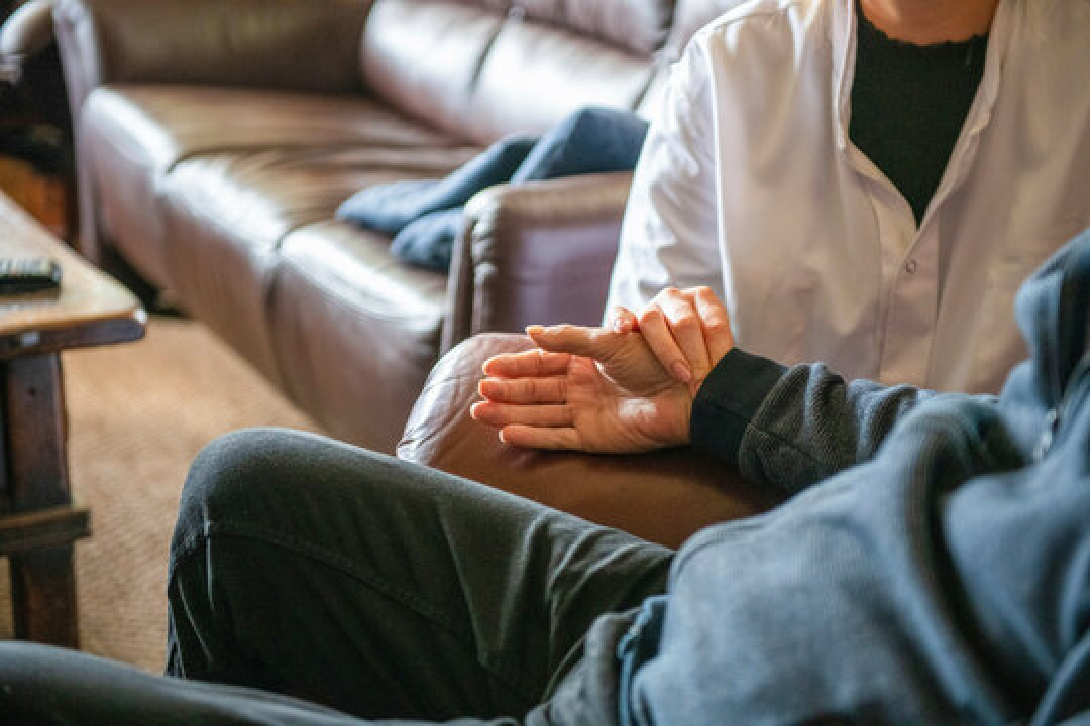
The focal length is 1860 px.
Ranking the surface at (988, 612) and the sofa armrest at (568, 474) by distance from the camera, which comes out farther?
The sofa armrest at (568, 474)
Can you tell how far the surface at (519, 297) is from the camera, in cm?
216.2 cm
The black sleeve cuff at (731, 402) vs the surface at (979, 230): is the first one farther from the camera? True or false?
False
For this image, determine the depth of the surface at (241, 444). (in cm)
147.2 cm
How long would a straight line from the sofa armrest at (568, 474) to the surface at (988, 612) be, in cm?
49.6 cm
